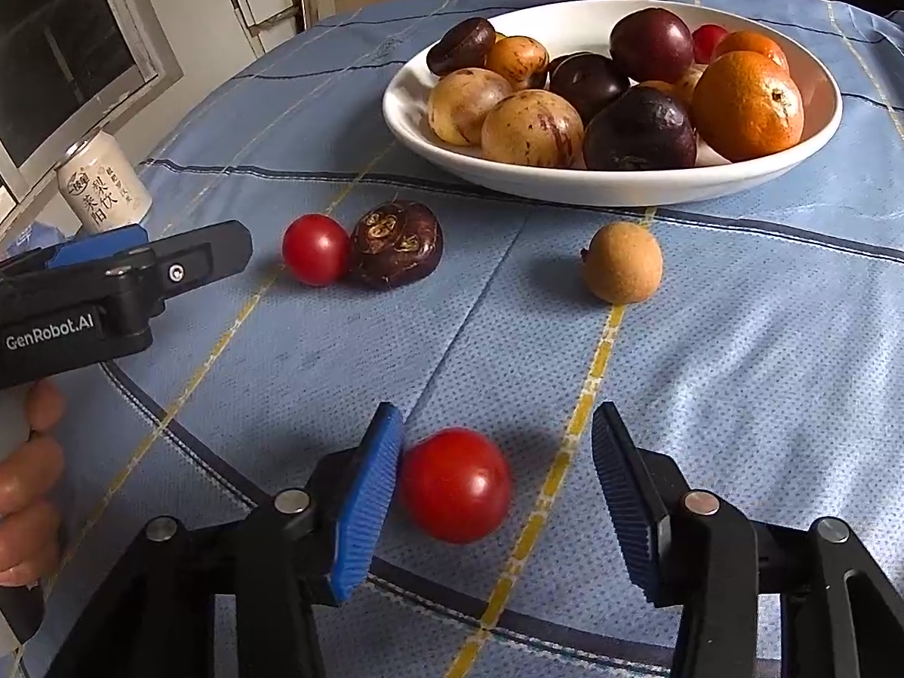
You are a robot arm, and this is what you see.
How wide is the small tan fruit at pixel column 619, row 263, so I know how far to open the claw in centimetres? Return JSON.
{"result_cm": 2.8}

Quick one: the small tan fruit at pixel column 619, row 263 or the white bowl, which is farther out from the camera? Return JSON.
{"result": "white bowl"}

